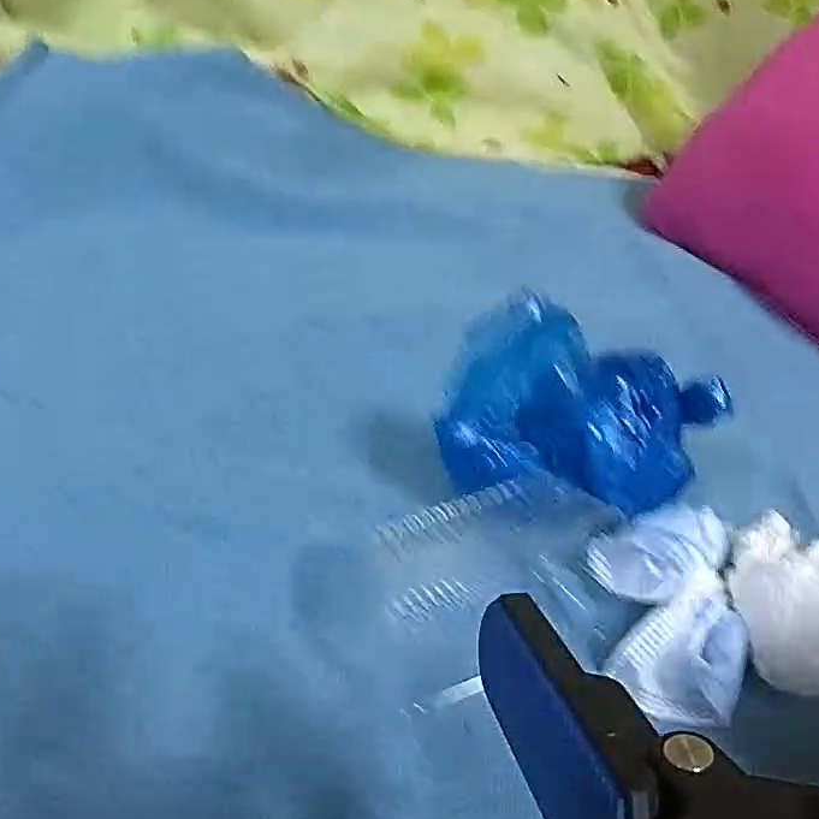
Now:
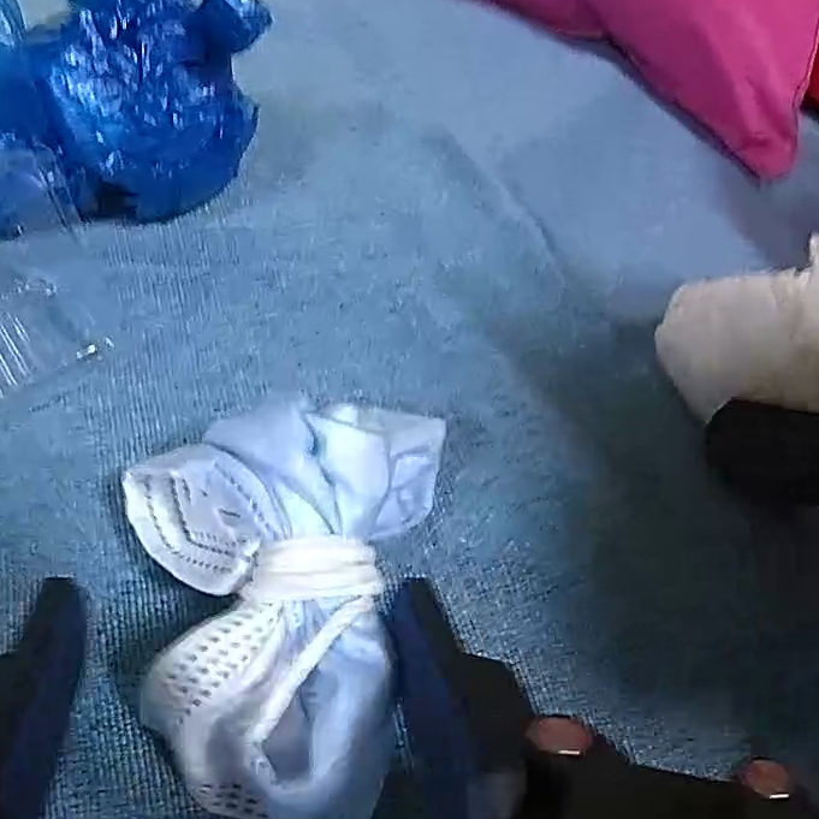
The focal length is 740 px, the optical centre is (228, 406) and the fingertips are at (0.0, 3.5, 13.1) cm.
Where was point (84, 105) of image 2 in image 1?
[611, 450]
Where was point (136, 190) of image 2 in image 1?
[620, 515]
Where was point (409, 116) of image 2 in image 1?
[765, 452]
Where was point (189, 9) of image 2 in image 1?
[680, 389]
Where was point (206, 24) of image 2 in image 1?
[688, 402]
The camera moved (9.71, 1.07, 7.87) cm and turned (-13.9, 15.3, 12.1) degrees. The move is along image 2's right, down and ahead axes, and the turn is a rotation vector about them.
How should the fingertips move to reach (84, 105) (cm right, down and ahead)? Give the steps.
In image 1: (611, 450)
Lens distortion: too large to triangulate
Depth ≈ 16.9 cm
Right of the camera ≈ -3.5 cm
Down from the camera ≈ -7.4 cm
Offset = (right, down, depth) - fingertips = (-3.5, -7.4, 16.9) - (0.0, 3.5, 13.1) = (-3.5, -10.9, 3.8) cm
Between the fingers? no
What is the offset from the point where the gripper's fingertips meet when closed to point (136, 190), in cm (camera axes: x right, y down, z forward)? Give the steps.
In image 1: (620, 515)
Lens distortion: too large to triangulate
Depth ≈ 19.0 cm
Right of the camera ≈ -2.4 cm
Down from the camera ≈ -5.8 cm
Offset = (right, down, depth) - fingertips = (-2.4, -5.8, 19.0) - (0.0, 3.5, 13.1) = (-2.4, -9.3, 5.9) cm
Between the fingers? no
